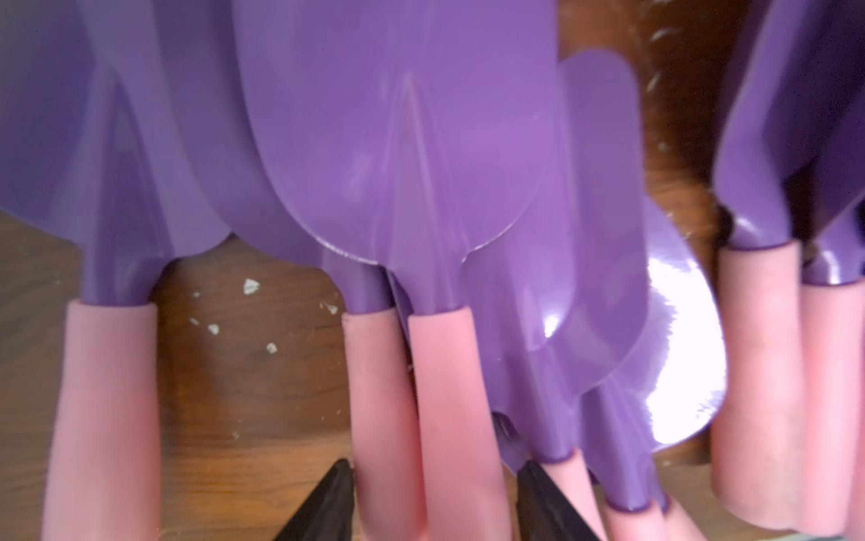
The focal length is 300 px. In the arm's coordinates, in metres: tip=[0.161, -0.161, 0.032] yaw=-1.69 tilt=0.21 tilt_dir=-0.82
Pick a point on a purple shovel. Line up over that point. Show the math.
Purple shovel: at (94, 167)
Spot straight below the gripper: (425, 411)
Offset right in the image ≈ -0.085 m
Offset up in the image ≈ 0.080 m
Image right, in the arm's axes = (cos(yaw), sin(yaw)) = (cos(-1.69), sin(-1.69)) = (-0.119, -0.993)
Image up, in the arm's axes = (-sin(yaw), cos(yaw)) = (0.993, -0.119)
Move = offset right × image right + offset up × image up = -0.085 × (-0.119, -0.993) + 0.080 × (0.993, -0.119) = (0.090, 0.075) m
New position = tip + move = (0.161, -0.161) + (0.090, 0.075) = (0.251, -0.086) m
Distance to move = √(0.090² + 0.075²) = 0.117 m
Lined up already (within 0.02 m)? 0.117 ≥ 0.02, so no
